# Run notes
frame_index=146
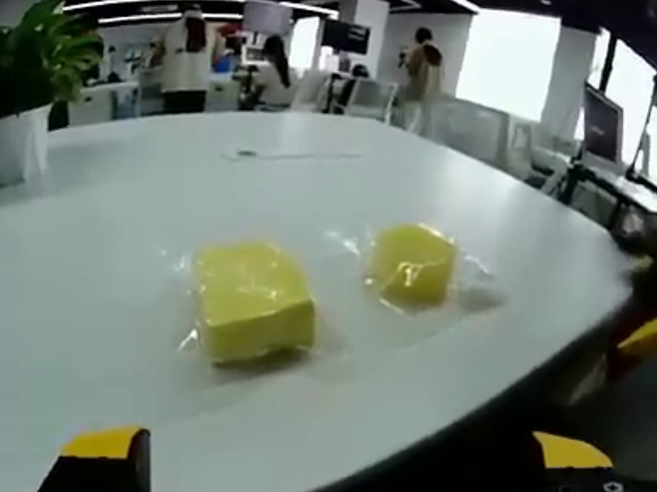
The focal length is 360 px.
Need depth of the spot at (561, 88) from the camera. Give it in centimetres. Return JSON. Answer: {"estimate_cm": 365.8}
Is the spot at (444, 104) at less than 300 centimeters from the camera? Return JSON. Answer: {"estimate": true}
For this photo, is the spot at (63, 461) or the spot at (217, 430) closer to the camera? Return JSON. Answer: {"estimate": "spot at (63, 461)"}
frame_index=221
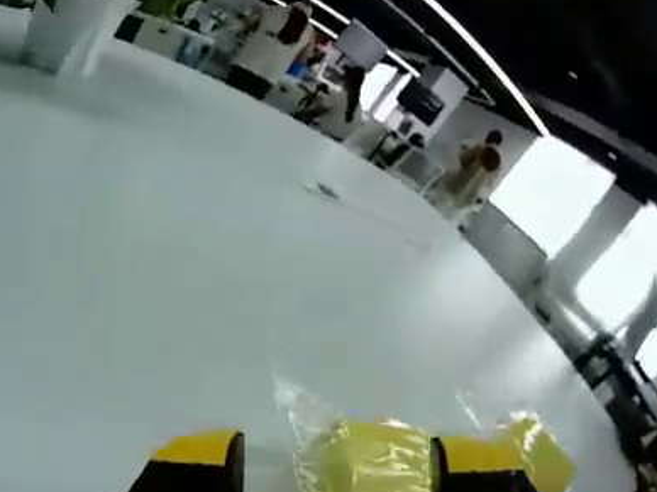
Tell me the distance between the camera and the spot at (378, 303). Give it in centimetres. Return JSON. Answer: {"estimate_cm": 33.9}
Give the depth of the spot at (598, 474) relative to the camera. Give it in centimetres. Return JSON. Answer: {"estimate_cm": 30.7}
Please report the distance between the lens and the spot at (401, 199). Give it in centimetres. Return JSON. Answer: {"estimate_cm": 92.0}
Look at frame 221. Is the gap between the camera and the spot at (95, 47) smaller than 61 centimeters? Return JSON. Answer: {"estimate": true}
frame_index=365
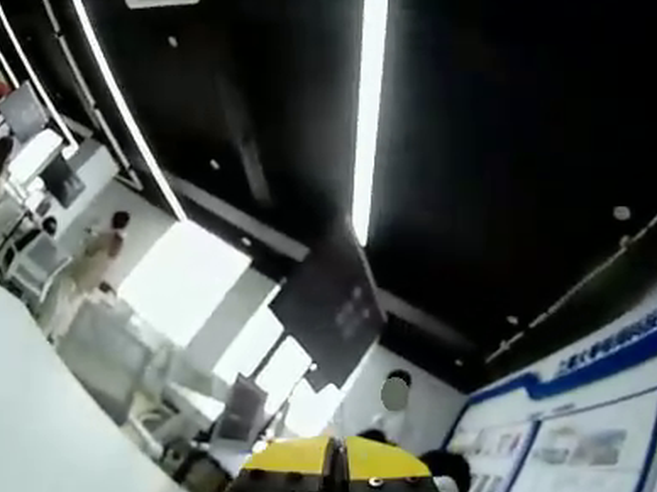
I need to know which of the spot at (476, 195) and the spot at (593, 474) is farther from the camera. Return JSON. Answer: {"estimate": "spot at (476, 195)"}
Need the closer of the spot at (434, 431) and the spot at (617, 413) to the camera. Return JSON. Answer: {"estimate": "spot at (617, 413)"}
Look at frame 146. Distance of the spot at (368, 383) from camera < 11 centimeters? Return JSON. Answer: {"estimate": false}
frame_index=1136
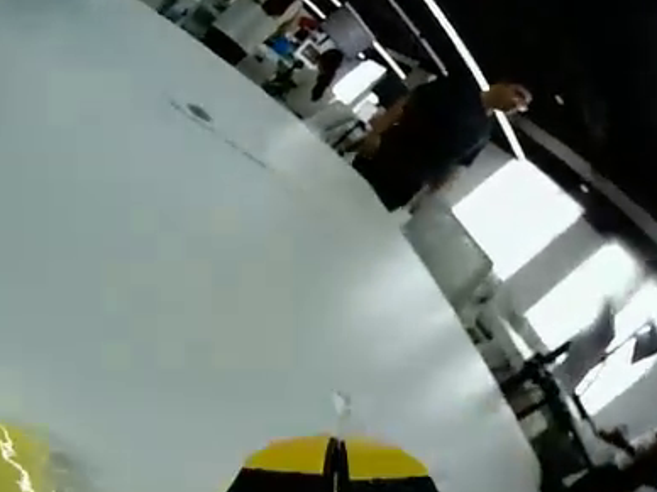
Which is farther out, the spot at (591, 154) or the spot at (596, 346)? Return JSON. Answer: {"estimate": "spot at (591, 154)"}
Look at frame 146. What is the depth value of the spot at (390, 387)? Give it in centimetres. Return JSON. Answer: {"estimate_cm": 22.1}
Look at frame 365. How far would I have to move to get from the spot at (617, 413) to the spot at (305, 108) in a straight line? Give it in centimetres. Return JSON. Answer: {"estimate_cm": 287.8}
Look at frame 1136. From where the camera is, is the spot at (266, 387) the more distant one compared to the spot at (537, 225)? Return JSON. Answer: {"estimate": false}
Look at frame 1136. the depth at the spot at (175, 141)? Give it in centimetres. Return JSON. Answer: {"estimate_cm": 31.5}
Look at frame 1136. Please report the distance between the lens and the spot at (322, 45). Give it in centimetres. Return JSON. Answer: {"estimate_cm": 295.2}
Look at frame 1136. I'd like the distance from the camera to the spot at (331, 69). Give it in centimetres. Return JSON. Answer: {"estimate_cm": 258.3}
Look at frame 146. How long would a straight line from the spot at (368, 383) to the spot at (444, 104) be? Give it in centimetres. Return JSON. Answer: {"estimate_cm": 161.5}
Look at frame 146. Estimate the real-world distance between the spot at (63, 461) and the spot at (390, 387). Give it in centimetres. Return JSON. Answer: {"estimate_cm": 19.7}
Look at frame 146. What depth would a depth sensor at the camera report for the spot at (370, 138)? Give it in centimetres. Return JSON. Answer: {"estimate_cm": 98.0}
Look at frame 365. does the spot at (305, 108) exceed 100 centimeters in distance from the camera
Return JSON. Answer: {"estimate": true}
